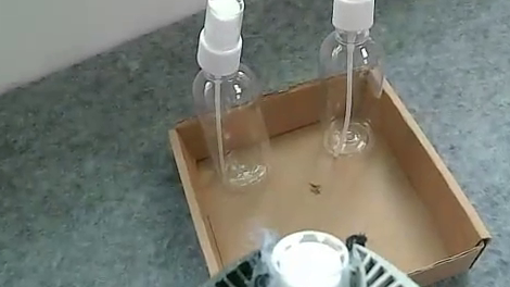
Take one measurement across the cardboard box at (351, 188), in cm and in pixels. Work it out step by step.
True size ≈ 15.2 cm
Edges: (198, 234), (442, 161)
Apparent size = √((442 − 198)² + (234 − 161)²) = 255 px
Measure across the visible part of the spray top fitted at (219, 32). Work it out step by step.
True size ≈ 1.9 cm
Edges: (202, 30), (240, 35)
Apparent size = √((240 − 202)² + (35 − 30)²) = 38 px
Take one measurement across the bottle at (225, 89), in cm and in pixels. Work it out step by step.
True size ≈ 4.0 cm
Edges: (193, 96), (258, 83)
Apparent size = √((258 − 193)² + (96 − 83)²) = 66 px
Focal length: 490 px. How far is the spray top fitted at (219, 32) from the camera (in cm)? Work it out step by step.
Distance from the camera = focal length × true size / apparent size = 490 × 1.9 / 38 = 24.5 cm
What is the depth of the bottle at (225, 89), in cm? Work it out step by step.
Distance from the camera = focal length × true size / apparent size = 490 × 4.0 / 66 = 29.7 cm
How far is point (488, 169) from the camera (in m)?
0.344
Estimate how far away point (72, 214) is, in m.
0.345
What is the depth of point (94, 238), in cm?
33.3
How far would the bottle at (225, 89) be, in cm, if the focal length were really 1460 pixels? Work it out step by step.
Distance from the camera = focal length × true size / apparent size = 1460 × 4.0 / 66 = 88.5 cm
